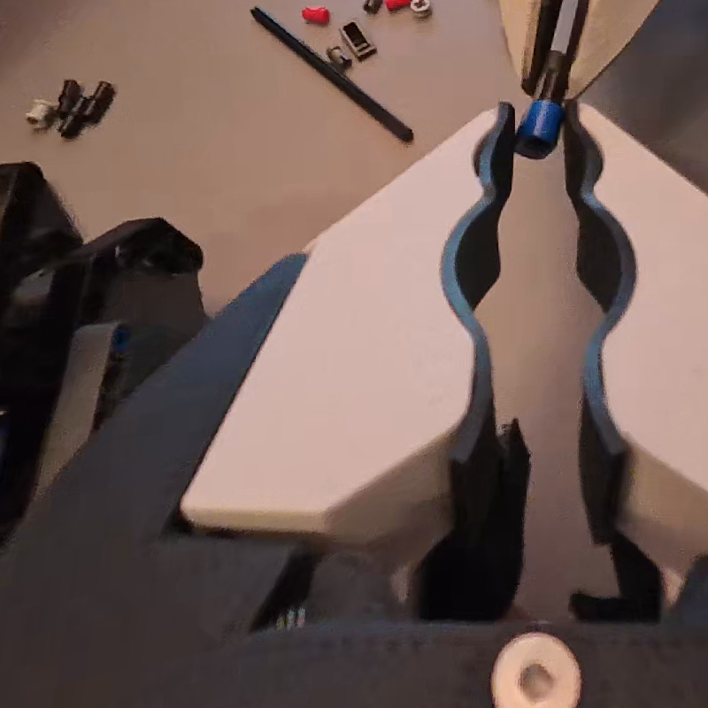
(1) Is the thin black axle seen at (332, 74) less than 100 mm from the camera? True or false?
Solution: False
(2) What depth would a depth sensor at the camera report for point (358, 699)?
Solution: That's 56 mm.
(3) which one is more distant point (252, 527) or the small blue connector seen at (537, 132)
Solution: I think the small blue connector seen at (537, 132).
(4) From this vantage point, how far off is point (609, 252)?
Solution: The depth is 93 mm.
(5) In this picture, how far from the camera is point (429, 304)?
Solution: That's 88 mm.
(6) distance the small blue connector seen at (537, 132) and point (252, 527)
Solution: approx 92 mm
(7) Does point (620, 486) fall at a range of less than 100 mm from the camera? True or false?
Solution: True
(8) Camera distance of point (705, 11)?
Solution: Close to 215 mm.
